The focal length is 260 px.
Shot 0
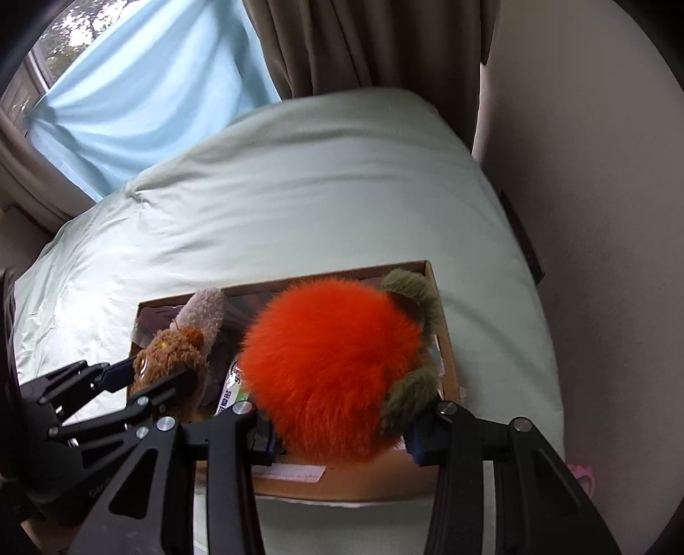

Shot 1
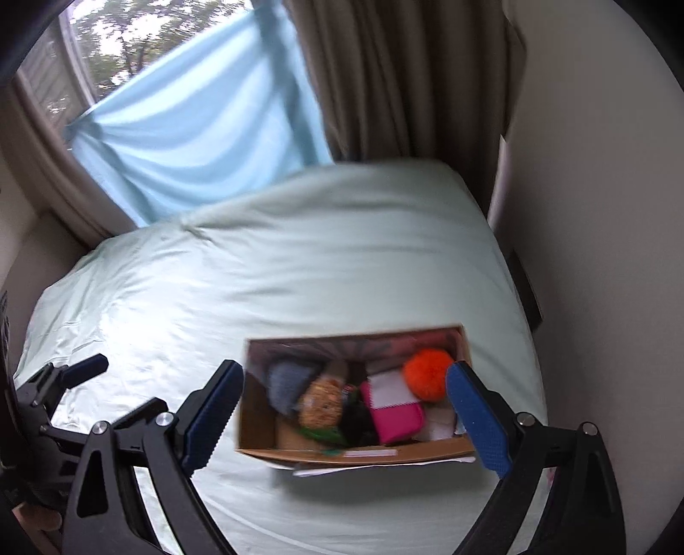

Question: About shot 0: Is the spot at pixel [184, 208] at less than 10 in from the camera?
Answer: no

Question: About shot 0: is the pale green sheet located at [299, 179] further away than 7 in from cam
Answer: yes

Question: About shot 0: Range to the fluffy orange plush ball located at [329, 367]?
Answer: 2.9 in

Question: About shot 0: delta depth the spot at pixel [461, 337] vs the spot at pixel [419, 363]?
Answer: 6.7 in

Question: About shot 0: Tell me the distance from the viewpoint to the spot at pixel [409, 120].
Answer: 15.9 in

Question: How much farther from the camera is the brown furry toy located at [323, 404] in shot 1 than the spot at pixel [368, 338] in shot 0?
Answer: 9.6 in

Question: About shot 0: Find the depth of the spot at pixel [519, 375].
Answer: 8.6 in

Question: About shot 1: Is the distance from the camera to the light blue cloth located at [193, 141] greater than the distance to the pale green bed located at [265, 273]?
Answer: yes

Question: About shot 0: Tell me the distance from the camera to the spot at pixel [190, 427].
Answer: 2.7 in

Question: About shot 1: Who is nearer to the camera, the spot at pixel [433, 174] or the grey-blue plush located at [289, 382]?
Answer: the grey-blue plush located at [289, 382]

